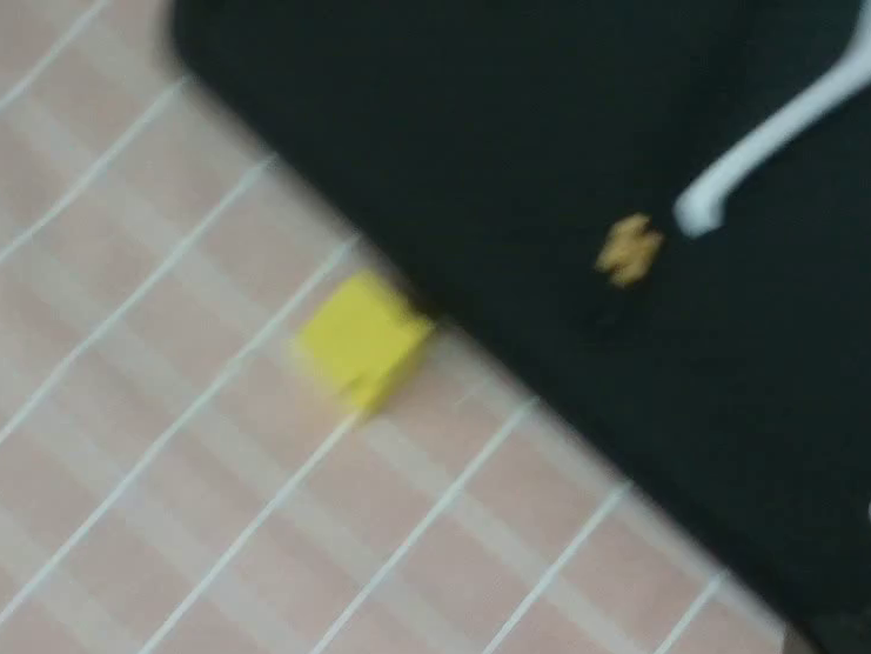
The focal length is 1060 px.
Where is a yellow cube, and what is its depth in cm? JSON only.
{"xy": [363, 342], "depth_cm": 39.1}
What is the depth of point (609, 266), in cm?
40.9
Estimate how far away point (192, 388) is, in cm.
40.9
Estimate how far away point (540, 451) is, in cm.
40.1
